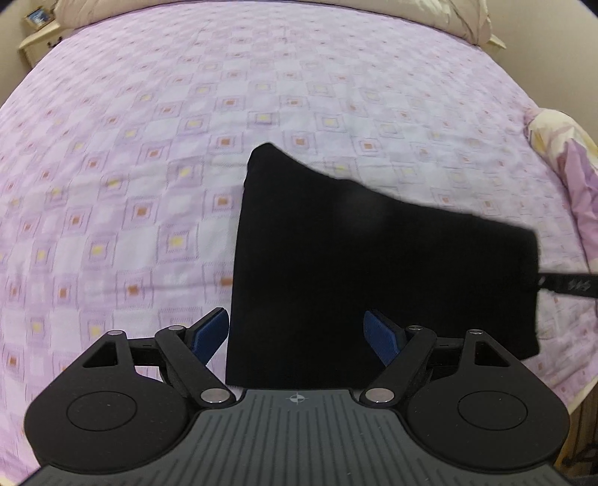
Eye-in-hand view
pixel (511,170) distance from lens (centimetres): 34.3
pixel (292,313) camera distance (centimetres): 20.7
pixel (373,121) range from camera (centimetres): 32.7
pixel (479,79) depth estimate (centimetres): 51.1
